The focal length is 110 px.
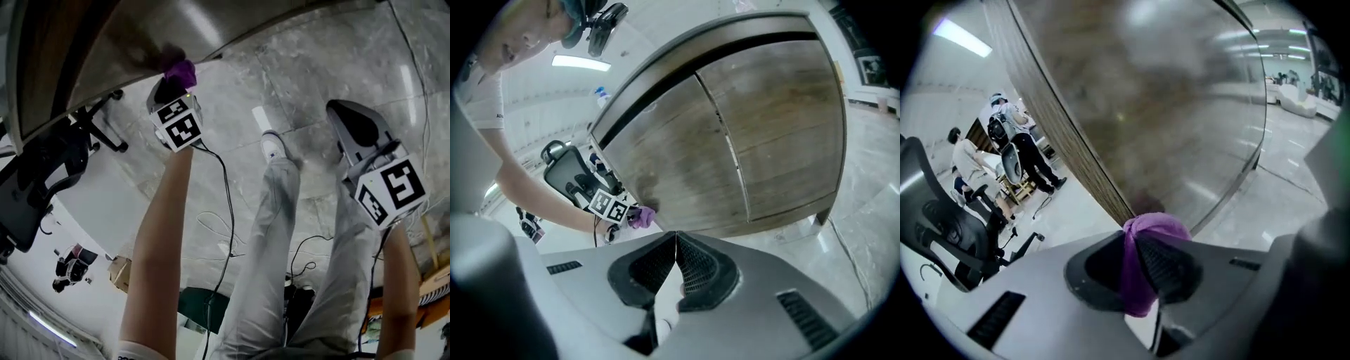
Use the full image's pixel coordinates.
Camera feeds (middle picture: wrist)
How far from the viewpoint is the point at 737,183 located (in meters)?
0.267

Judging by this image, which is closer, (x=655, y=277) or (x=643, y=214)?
(x=655, y=277)

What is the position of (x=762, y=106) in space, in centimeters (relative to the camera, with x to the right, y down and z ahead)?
(18.0, -15.3, 16.0)

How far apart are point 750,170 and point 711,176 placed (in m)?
0.104

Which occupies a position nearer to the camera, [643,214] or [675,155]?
[675,155]

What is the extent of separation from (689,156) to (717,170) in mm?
81

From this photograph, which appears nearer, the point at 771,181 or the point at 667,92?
the point at 667,92

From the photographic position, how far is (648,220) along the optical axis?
0.406 meters

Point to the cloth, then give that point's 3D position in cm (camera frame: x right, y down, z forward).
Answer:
(645, 215), at (-12.3, 14.5, 40.0)

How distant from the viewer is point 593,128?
29.2 centimetres

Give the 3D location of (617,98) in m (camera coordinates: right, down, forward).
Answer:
(-0.162, -0.221, 0.227)

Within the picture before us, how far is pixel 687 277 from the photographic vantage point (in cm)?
8.3

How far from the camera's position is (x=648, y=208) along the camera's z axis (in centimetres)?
40.9

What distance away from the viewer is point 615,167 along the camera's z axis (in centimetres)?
35.6

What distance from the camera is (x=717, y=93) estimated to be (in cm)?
17.6

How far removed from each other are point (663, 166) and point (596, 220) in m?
0.248

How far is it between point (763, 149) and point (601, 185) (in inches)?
44.81

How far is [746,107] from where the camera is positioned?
0.567 ft
